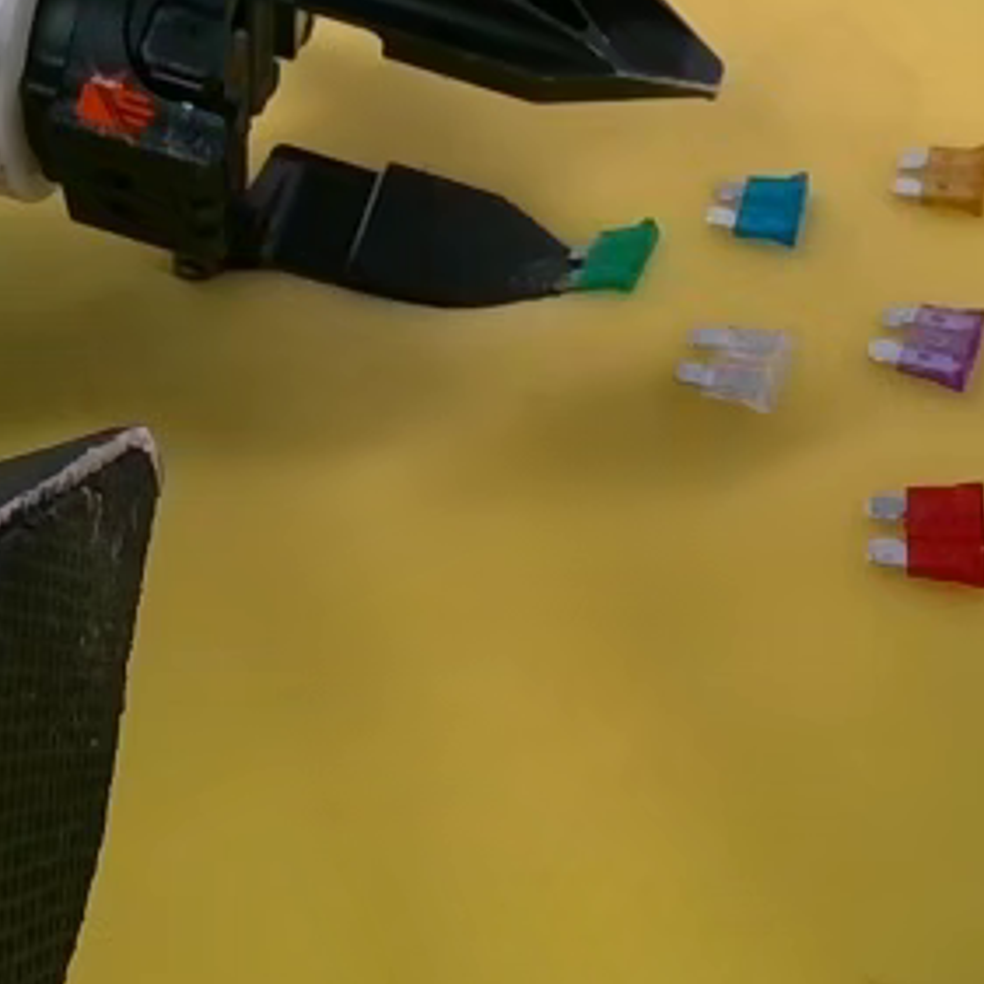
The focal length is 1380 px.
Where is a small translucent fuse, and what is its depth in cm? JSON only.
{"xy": [936, 173], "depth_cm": 28.8}
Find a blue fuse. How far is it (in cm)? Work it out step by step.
Position in the image: (765, 208)
Endpoints: (716, 194), (802, 211)
Size in the image = √((802 - 716)² + (211 - 194)²) = 88 px
Actual size ≈ 1.8 cm
Distance from the camera = focal length · actual size / size in the image = 1380 · 1.8 / 88 = 28.2 cm
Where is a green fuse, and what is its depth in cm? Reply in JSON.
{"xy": [618, 260], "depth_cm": 27.8}
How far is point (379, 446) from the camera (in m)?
0.25
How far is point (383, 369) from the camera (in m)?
0.26
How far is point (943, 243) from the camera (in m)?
0.28
